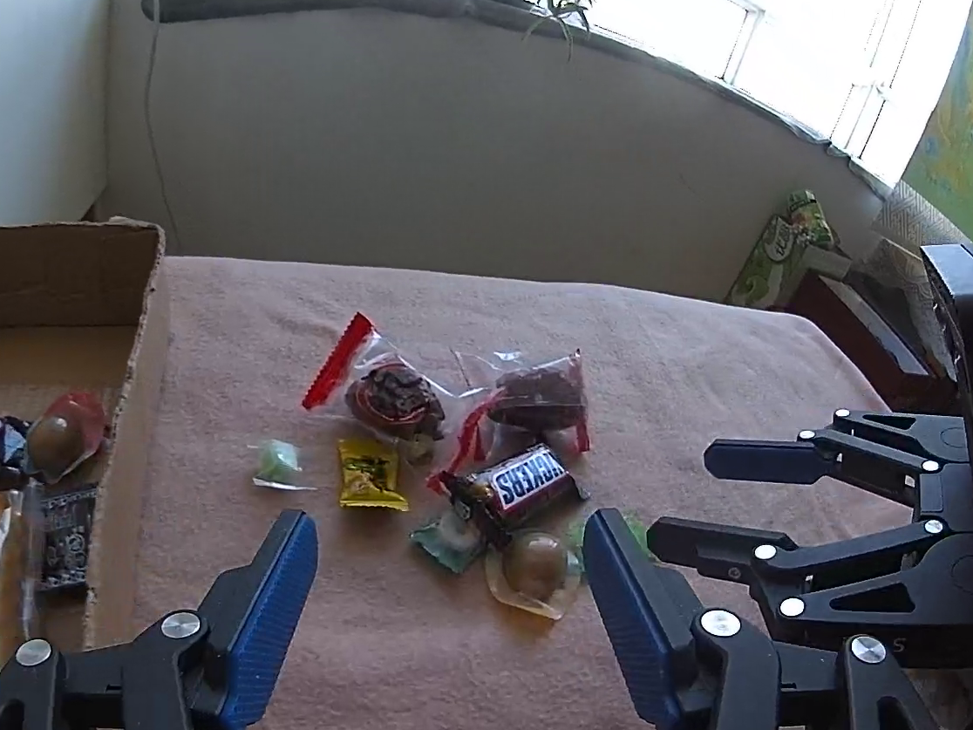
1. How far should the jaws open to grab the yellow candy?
0.026 meters
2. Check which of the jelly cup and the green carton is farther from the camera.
the green carton
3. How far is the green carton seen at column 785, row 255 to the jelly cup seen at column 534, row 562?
0.993 meters
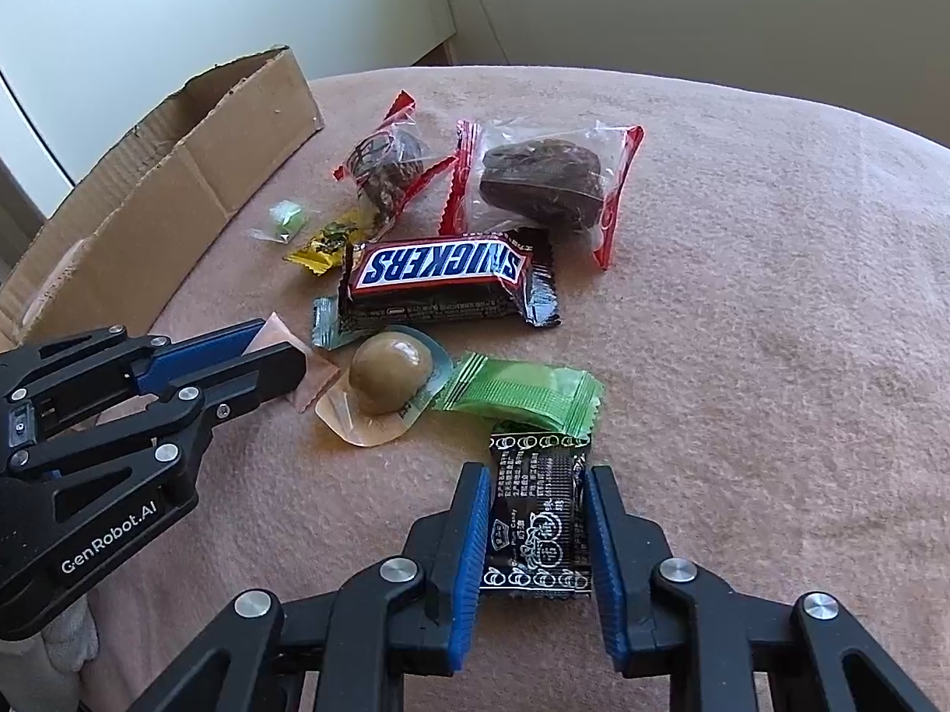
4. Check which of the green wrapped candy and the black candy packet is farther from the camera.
the green wrapped candy
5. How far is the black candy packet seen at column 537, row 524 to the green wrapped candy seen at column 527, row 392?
0.041 meters
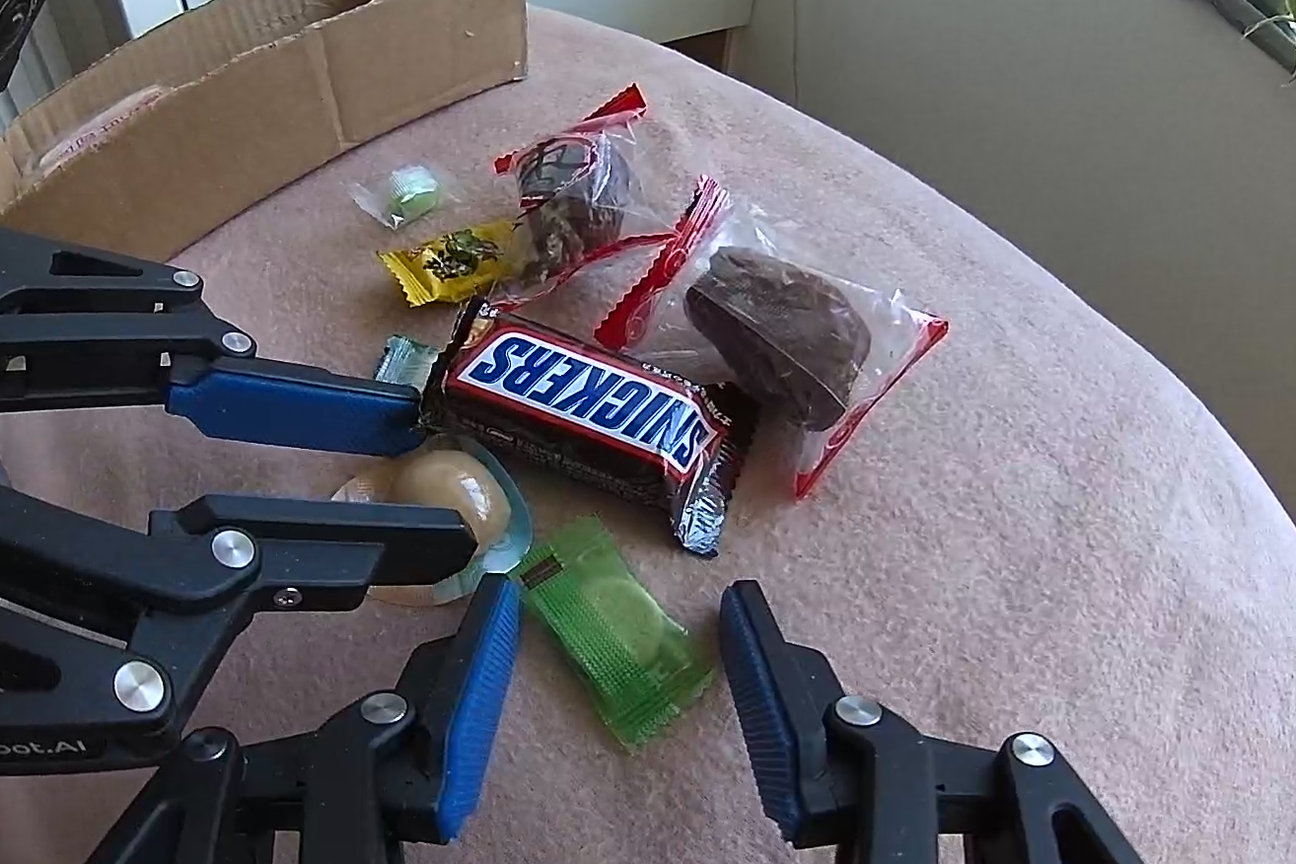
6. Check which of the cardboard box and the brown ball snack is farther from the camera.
the cardboard box
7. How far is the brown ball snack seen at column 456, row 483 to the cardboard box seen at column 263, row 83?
0.167 meters
